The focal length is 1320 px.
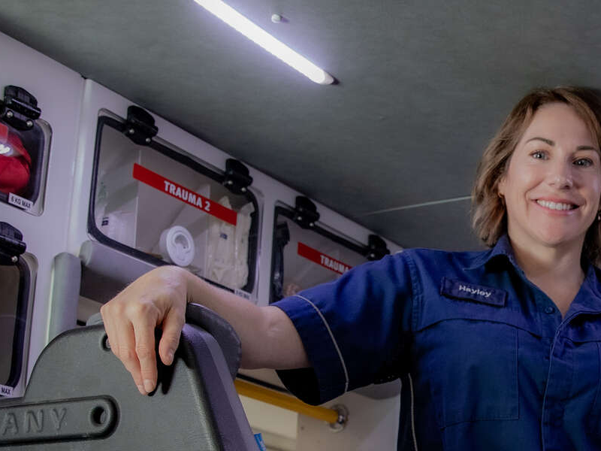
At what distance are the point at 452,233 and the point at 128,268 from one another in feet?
5.26

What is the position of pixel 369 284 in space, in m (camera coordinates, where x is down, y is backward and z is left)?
(0.08, -1.79, -0.09)

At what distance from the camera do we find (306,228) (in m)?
4.11

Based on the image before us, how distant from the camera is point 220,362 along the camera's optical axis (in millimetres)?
1047

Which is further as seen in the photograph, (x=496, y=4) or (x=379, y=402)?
(x=379, y=402)

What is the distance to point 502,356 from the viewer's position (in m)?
1.77

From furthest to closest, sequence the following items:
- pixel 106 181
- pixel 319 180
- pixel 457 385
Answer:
pixel 319 180
pixel 106 181
pixel 457 385

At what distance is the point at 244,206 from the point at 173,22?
97cm

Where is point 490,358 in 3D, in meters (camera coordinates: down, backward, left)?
(0.18, -1.76, -0.25)

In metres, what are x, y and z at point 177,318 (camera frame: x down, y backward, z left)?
(0.08, -1.10, 0.10)

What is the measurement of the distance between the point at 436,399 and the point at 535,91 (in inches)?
46.2

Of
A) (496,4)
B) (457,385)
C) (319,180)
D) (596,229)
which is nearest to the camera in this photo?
(457,385)

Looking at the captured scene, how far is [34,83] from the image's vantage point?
10.2 feet

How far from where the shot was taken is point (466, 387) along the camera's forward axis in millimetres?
1735

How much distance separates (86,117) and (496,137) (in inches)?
46.1

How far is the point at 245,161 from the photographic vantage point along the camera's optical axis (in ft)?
12.6

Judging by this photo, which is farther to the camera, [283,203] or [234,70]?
[283,203]

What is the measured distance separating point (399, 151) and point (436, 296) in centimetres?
198

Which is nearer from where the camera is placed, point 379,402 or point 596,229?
point 596,229

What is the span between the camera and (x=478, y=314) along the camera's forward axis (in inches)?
71.0

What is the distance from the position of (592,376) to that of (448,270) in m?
0.25

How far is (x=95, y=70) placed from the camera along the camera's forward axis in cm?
325

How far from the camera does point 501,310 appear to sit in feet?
5.99
